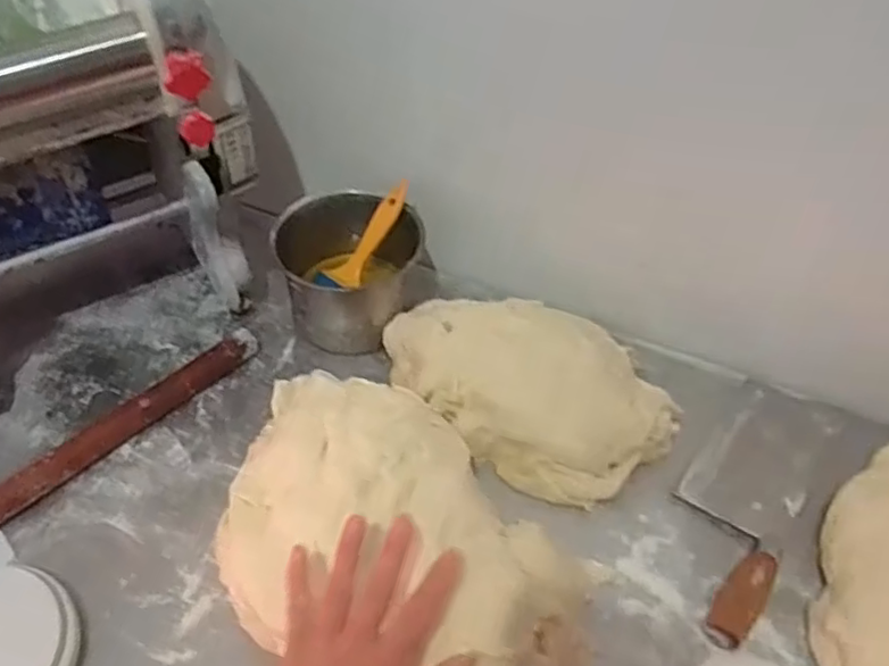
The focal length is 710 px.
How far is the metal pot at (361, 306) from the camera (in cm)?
76.0
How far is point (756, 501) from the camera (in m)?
0.612
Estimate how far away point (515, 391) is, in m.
0.650
